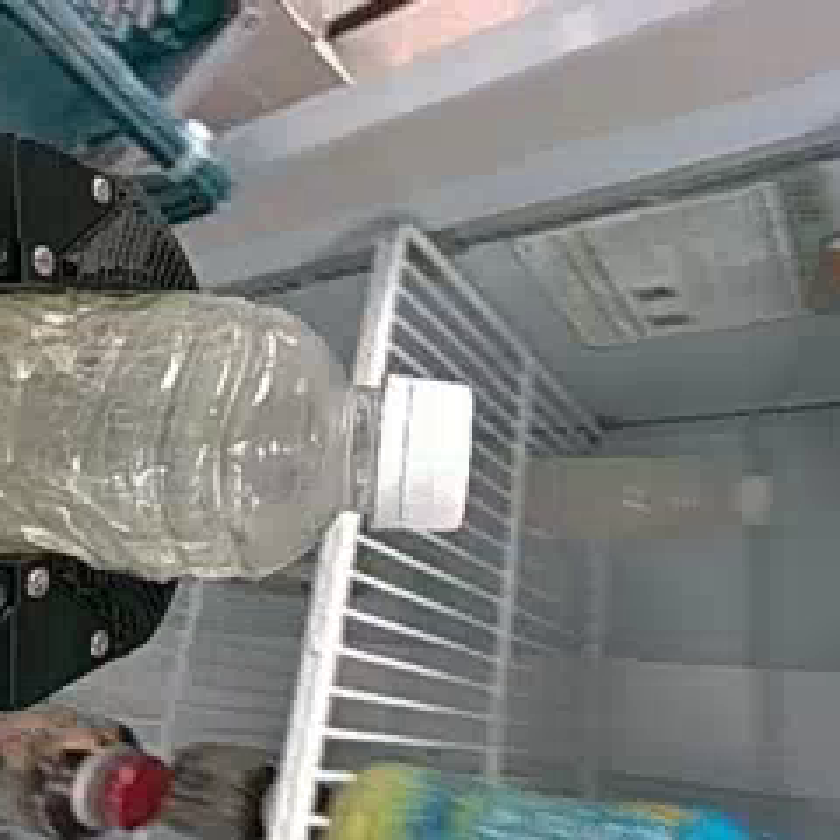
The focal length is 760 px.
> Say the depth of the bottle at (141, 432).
13.0 cm
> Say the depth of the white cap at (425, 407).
14.9 cm
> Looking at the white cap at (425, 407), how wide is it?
1.9 cm
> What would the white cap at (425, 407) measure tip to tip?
2.8 cm
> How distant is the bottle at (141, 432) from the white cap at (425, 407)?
5.2 cm
